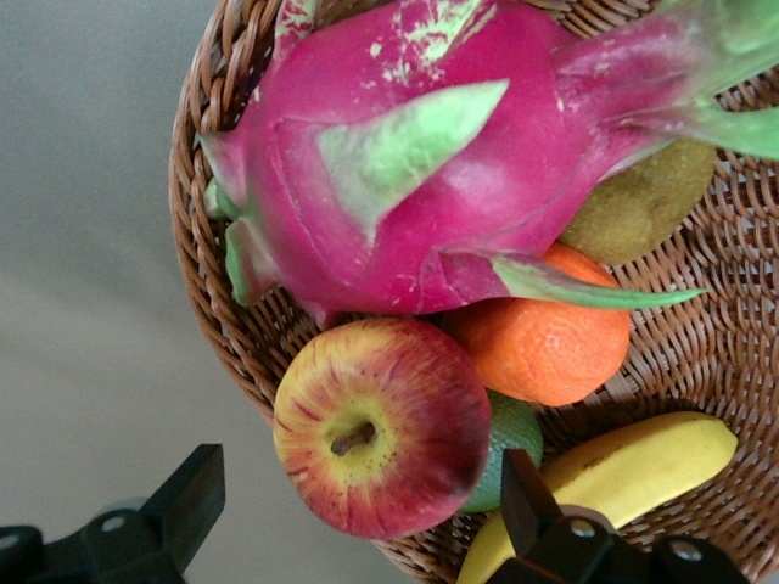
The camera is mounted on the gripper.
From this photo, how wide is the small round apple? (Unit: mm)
approx. 69 millimetres

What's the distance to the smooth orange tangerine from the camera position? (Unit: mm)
approx. 171 millimetres

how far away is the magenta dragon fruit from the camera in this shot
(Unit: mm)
approx. 101 millimetres

